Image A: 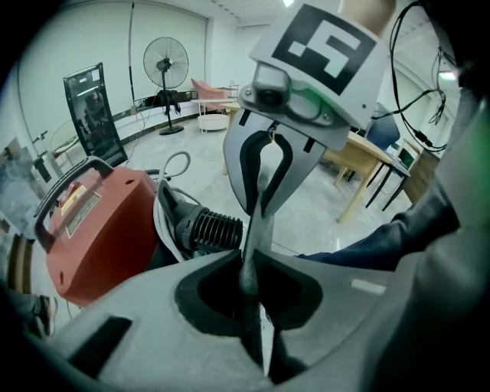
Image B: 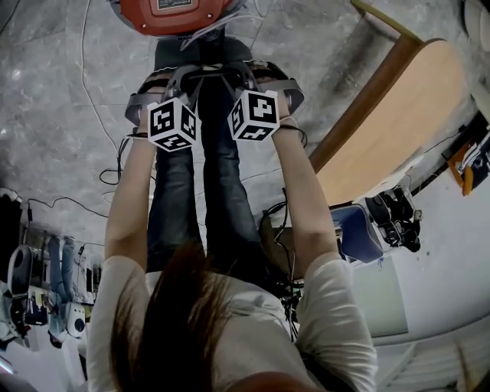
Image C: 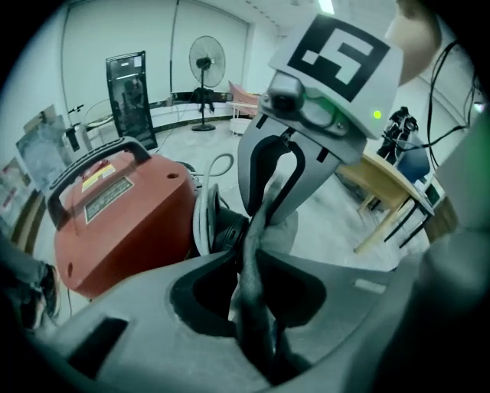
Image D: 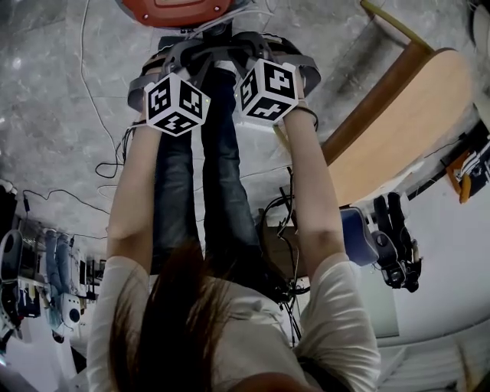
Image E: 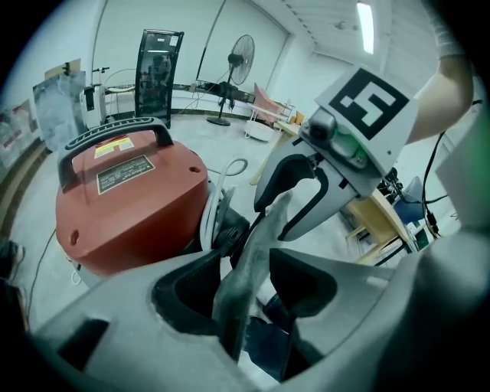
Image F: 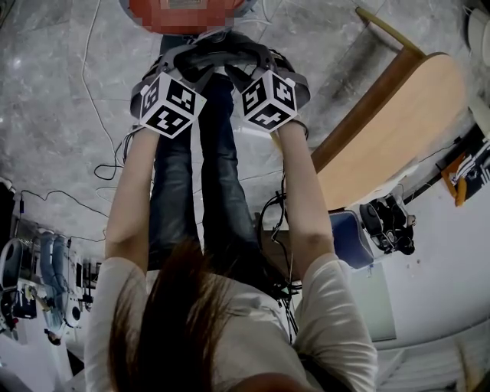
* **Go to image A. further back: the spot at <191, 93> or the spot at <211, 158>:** the spot at <191, 93>
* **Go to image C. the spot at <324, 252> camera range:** 519 millimetres
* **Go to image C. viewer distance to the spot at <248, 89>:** 2396 millimetres
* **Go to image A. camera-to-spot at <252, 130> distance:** 108 millimetres
